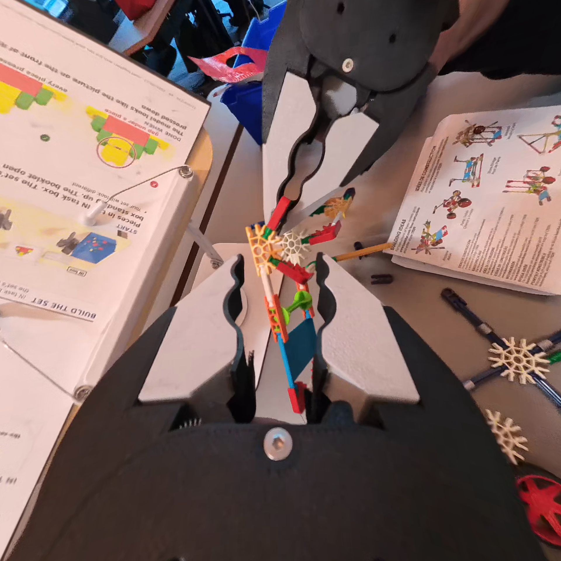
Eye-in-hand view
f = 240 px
the spot at (x=224, y=356) z-depth:
7 cm
straight-line distance the spot at (x=522, y=273) to the spot at (x=224, y=356):
28 cm
the spot at (x=522, y=273) distance to camera:
21 cm
